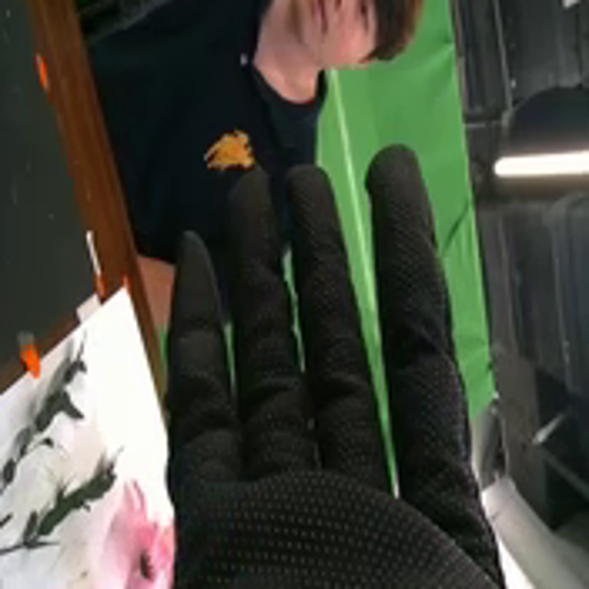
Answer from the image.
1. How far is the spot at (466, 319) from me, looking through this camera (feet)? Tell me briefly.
4.8 feet.
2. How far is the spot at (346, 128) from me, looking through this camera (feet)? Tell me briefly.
4.6 feet.
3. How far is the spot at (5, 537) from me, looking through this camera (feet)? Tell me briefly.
0.7 feet.
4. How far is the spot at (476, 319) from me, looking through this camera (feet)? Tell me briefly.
4.8 feet.
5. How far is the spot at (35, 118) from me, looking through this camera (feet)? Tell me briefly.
1.0 feet.
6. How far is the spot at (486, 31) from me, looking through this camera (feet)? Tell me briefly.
8.1 feet.
